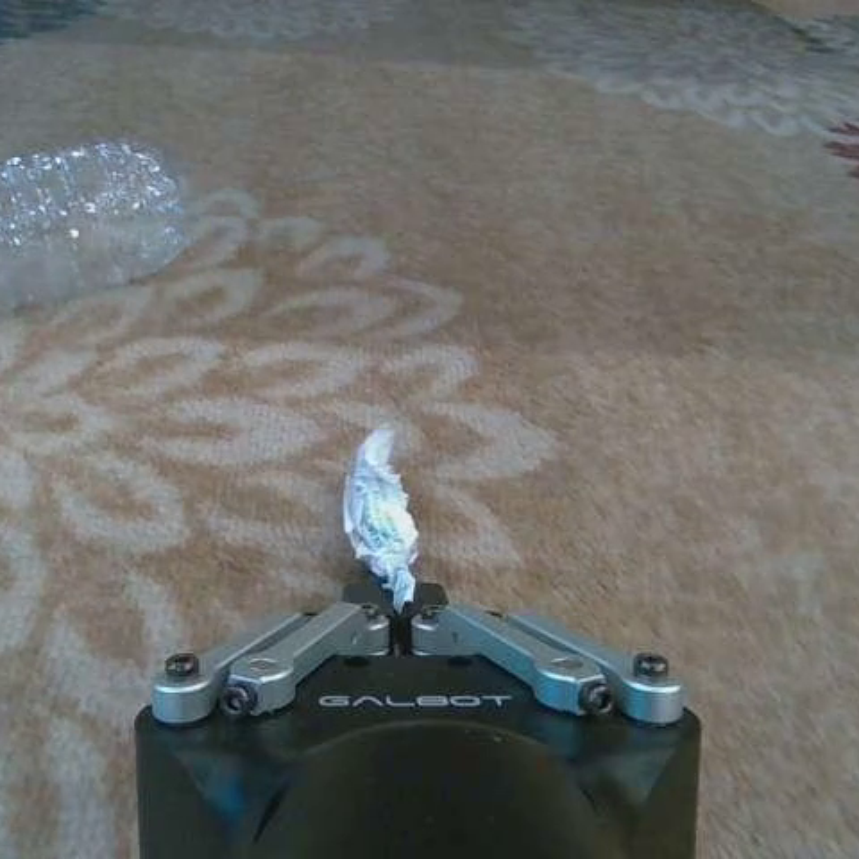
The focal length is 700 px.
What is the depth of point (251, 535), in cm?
23.3
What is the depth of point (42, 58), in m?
0.559
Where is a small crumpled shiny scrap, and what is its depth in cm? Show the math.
Position in the image: (378, 510)
Edges: (344, 529), (410, 513)
Span in the image = sqrt((410 - 344)^2 + (529 - 513)^2) = 68 px
Physical span: about 2.1 cm
Distance from the camera = focal length * physical span / span in the image = 700 * 2.1 / 68 = 21.6 cm
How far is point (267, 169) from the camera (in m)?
0.436
